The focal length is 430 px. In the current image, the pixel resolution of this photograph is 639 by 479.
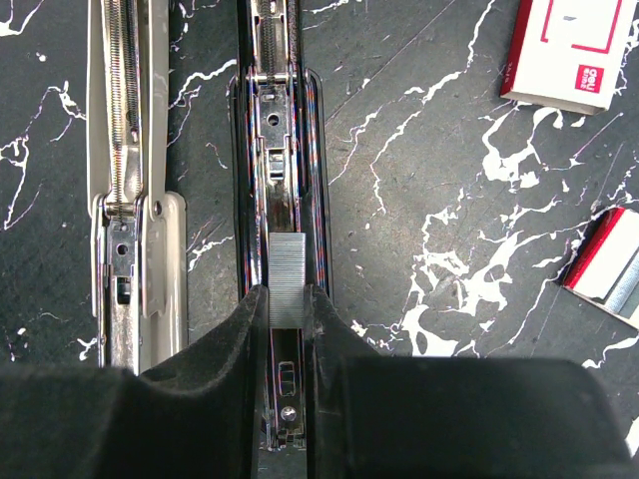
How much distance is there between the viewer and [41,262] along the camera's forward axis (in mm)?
186

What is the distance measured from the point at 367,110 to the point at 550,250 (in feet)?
0.320

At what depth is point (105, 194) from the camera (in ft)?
0.519

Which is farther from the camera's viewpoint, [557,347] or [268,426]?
[557,347]

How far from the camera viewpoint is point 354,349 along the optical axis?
0.090m

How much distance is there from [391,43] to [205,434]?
16.6 cm

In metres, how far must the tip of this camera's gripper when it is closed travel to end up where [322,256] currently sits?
0.028

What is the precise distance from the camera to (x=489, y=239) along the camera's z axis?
0.185m

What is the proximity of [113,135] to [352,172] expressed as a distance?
0.094 m

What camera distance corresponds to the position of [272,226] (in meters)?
0.156

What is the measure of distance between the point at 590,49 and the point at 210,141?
15.4 cm

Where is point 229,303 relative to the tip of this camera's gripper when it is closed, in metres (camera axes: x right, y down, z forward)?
(-0.028, 0.009, 0.039)

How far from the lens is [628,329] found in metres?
0.188

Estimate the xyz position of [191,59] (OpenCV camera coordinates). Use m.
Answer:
(-0.053, -0.075, 0.178)

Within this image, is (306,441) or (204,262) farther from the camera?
(204,262)

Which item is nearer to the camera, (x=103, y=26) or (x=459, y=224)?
(x=103, y=26)

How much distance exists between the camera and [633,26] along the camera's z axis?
0.176 m

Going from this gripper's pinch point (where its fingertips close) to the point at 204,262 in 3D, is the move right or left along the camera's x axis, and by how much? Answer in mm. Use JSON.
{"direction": "left", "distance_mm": 38}

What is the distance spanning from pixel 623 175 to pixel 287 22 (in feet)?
0.492

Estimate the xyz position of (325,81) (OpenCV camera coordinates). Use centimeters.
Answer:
(0.3, -6.5, 17.9)

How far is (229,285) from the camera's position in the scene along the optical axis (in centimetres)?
18.7

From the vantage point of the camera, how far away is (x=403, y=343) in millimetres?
189

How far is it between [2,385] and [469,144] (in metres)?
0.179

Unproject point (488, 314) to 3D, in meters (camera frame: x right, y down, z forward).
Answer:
(0.073, 0.033, 0.188)

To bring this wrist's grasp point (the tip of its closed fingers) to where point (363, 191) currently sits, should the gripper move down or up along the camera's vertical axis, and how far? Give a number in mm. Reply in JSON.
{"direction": "up", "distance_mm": 39}
